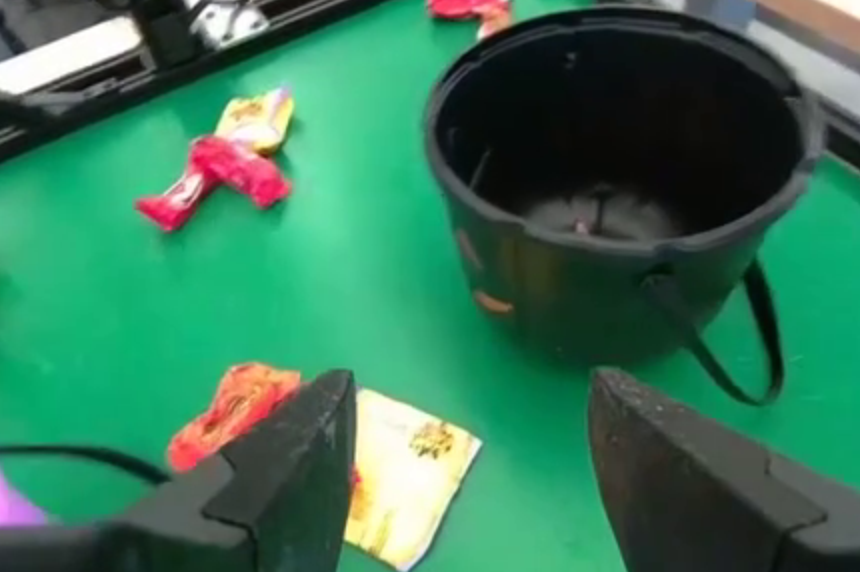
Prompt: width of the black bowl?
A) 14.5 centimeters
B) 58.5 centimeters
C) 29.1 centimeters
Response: A

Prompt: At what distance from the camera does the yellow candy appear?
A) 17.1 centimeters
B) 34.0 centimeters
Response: B

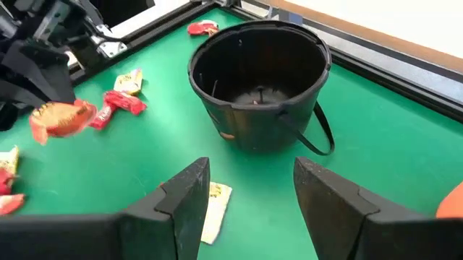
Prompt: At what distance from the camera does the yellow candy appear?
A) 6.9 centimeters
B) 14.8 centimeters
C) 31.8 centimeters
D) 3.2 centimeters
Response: C

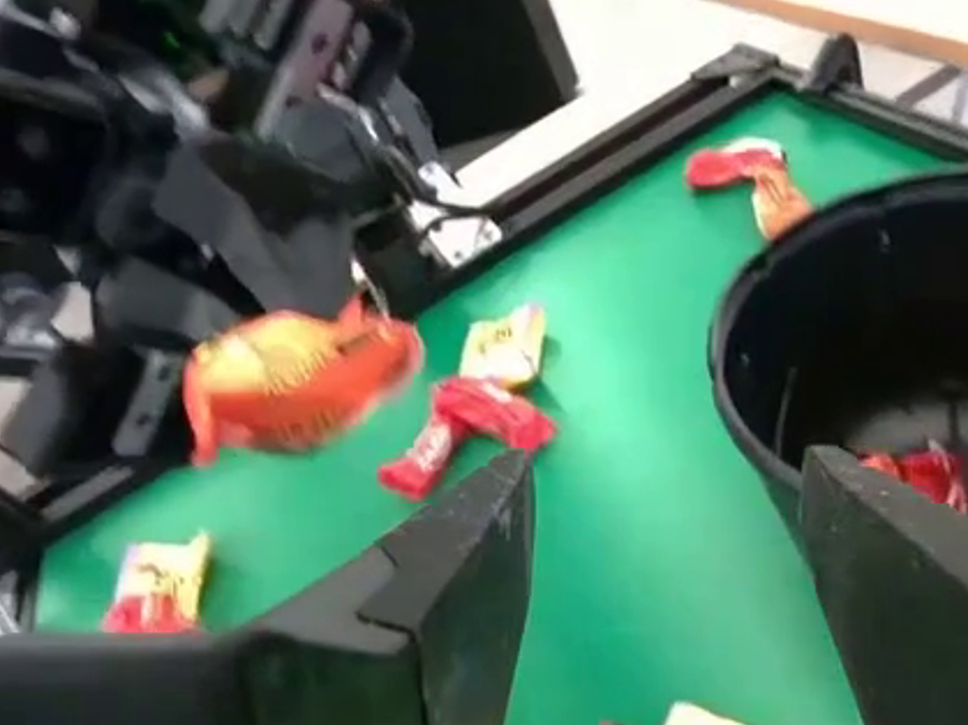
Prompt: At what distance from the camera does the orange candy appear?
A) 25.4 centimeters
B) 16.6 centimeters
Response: B

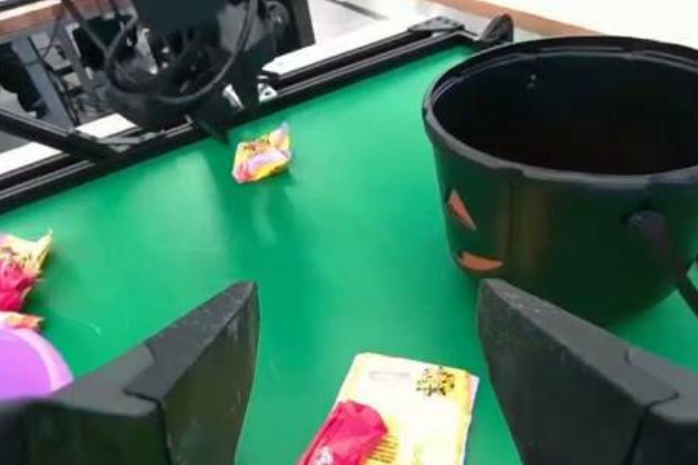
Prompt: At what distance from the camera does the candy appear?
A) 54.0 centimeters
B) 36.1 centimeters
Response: A

